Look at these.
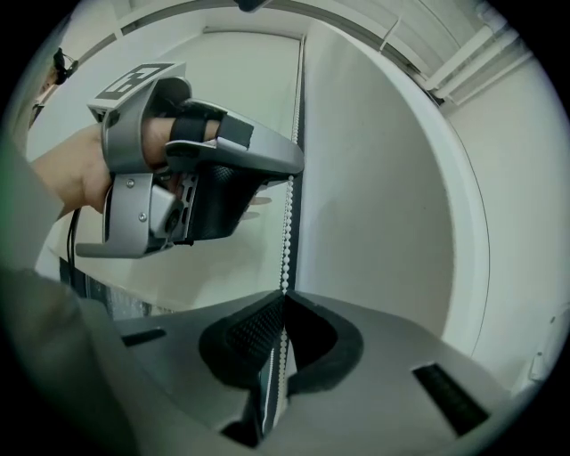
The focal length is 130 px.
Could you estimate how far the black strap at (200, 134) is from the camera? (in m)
~0.076 m.
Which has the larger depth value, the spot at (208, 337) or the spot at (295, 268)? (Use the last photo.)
The spot at (295, 268).
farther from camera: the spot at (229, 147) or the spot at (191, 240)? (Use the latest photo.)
The spot at (191, 240).
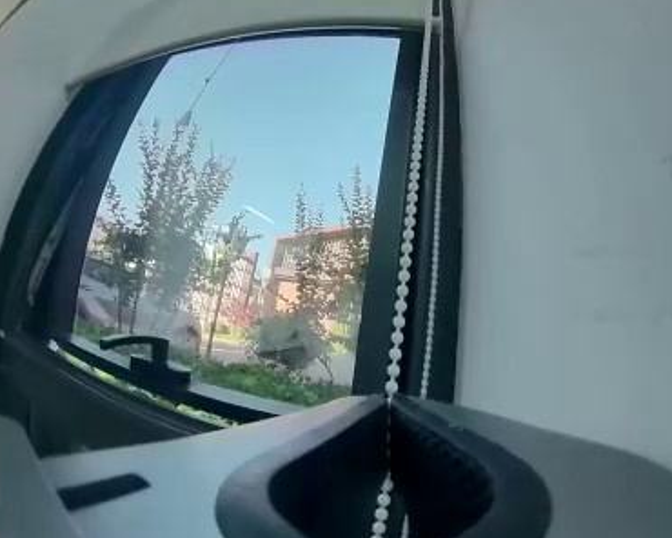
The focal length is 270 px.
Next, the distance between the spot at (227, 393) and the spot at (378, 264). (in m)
~0.285 m.
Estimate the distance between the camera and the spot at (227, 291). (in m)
~0.392 m.
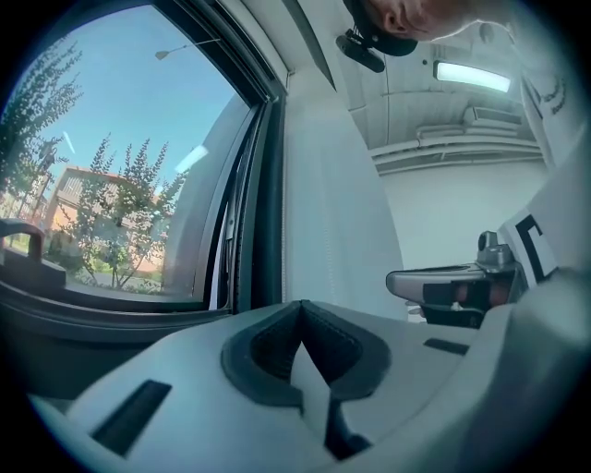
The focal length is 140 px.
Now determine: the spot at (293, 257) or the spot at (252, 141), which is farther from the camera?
The spot at (252, 141).
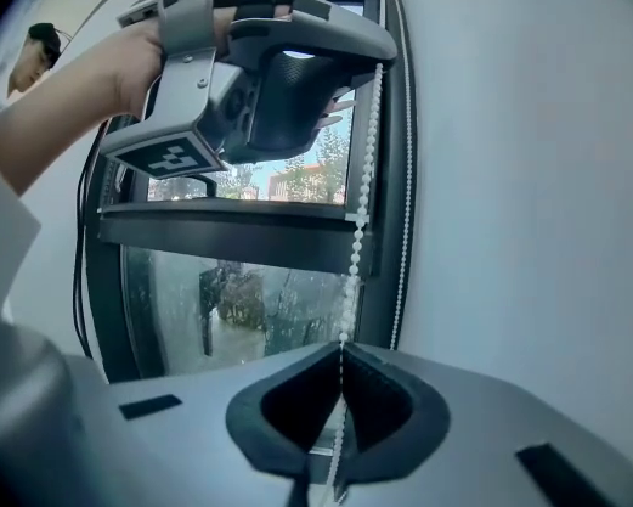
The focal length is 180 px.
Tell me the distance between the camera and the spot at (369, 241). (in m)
~0.246 m.
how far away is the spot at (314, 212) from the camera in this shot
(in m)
~0.243 m.
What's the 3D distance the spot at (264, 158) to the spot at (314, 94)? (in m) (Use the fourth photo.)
~0.055 m.
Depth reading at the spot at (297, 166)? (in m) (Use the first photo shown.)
~0.117 m.
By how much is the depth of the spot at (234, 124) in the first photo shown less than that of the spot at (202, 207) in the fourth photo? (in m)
0.196 m.
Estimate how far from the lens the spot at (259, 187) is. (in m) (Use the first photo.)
~0.125 m.
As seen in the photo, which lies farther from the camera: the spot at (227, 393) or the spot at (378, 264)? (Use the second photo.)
The spot at (227, 393).
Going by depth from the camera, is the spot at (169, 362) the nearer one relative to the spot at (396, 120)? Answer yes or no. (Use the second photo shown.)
No.
